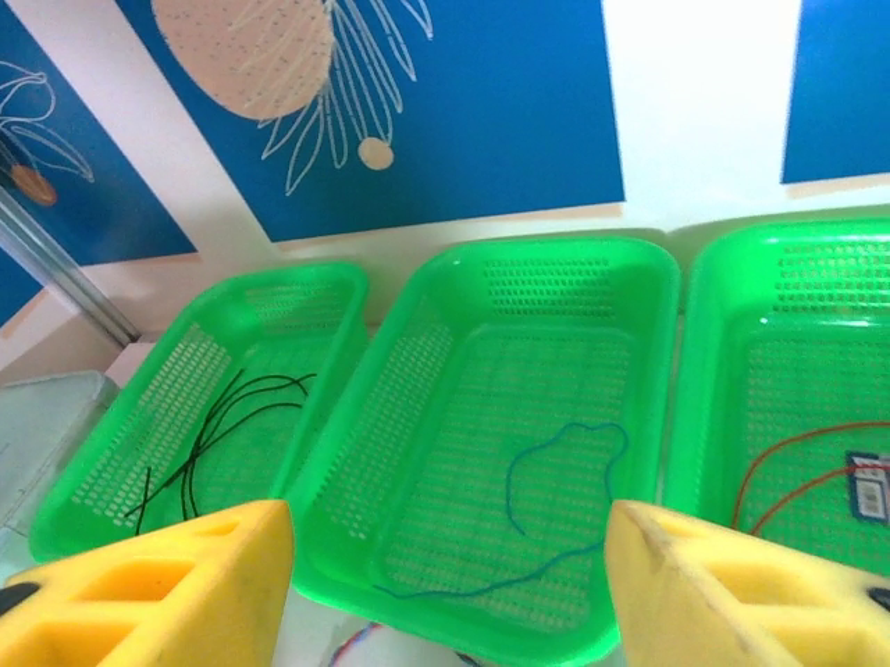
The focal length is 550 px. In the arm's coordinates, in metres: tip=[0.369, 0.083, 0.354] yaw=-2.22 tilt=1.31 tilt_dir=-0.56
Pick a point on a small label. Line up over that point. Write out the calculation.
Small label: at (869, 482)
Going straight down, the gripper lands: below the image
Offset right in the image ≈ 0.208 m
Offset up in the image ≈ 0.166 m
Image right, in the arm's axes = (cos(yaw), sin(yaw)) = (cos(-2.22), sin(-2.22)) = (-0.605, -0.797)
Image up, in the arm's axes = (-sin(yaw), cos(yaw)) = (0.797, -0.605)
Move = offset right × image right + offset up × image up = 0.208 × (-0.605, -0.797) + 0.166 × (0.797, -0.605) = (0.006, -0.266) m
Target = tip + move = (0.369, 0.083) + (0.006, -0.266) = (0.375, -0.183) m
Length of the move = √(0.006² + (-0.266)²) = 0.266 m
Already lined up (within 0.02 m)? 0.266 ≥ 0.02, so no
